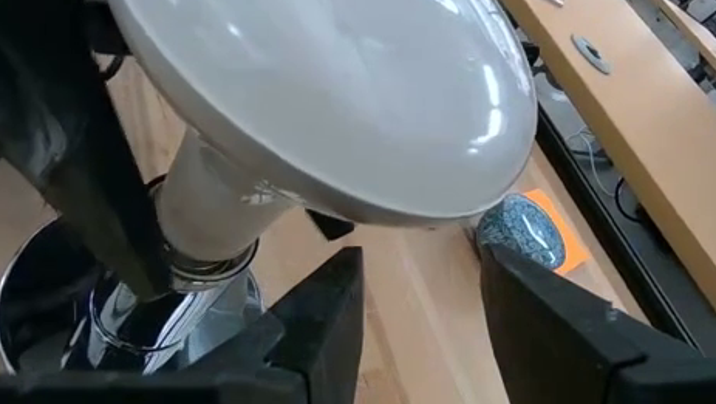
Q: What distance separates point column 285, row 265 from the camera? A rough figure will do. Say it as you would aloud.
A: twenty-seven centimetres
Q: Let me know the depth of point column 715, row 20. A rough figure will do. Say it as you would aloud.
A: three hundred seventy-five centimetres
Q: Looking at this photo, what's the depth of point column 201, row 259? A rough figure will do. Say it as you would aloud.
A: fourteen centimetres
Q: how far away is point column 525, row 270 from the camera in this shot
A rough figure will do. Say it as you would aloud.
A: nine centimetres
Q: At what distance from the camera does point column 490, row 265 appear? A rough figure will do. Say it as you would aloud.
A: ten centimetres
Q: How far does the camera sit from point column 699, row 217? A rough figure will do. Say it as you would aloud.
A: fifty-three centimetres
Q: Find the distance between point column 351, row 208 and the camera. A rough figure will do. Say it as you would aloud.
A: eight centimetres
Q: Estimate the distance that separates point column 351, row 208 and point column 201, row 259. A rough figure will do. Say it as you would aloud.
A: seven centimetres
